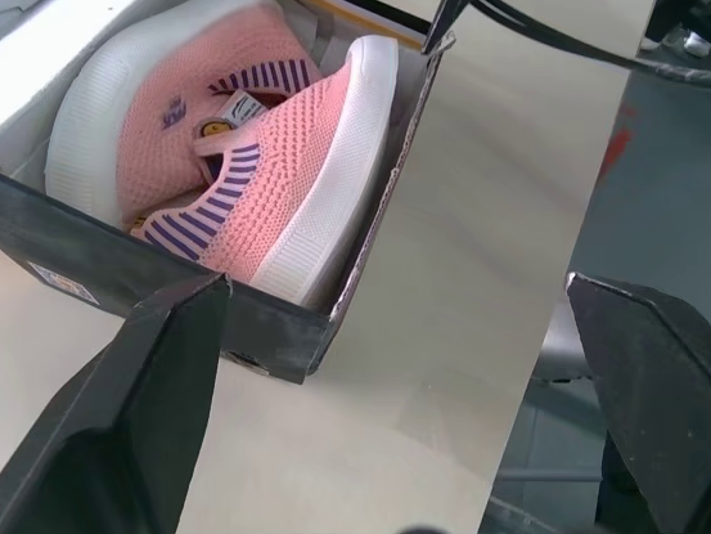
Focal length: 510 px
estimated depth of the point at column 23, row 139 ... 6.6 in
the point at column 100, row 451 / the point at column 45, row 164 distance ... 6.1 in
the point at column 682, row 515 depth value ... 2.7 in
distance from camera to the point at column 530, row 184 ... 11.8 in
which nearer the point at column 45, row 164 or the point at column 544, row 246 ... the point at column 45, row 164
